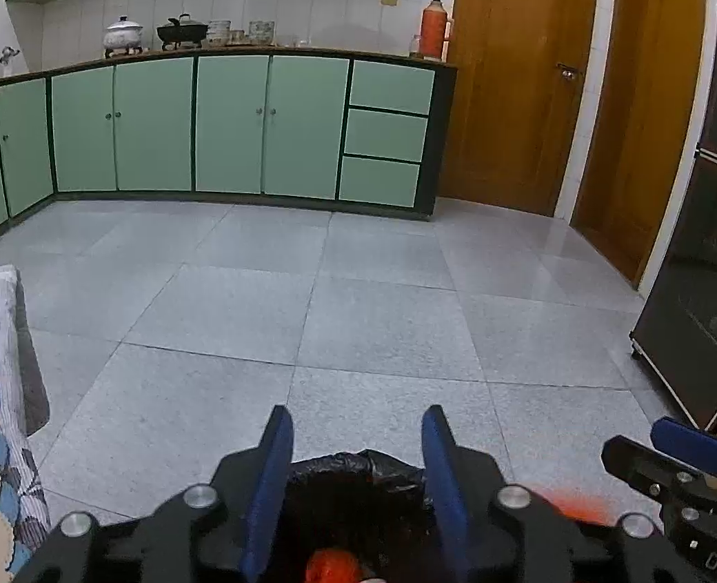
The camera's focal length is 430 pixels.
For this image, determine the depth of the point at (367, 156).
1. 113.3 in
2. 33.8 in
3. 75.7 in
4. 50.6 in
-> 3.
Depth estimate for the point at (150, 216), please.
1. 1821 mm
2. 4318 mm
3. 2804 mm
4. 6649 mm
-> 1.
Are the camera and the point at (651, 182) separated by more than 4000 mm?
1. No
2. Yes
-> 1.
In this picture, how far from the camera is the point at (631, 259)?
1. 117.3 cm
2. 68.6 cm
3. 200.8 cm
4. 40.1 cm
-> 3.
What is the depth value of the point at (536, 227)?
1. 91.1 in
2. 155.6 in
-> 1.
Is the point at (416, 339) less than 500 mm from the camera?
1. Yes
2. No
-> 2.
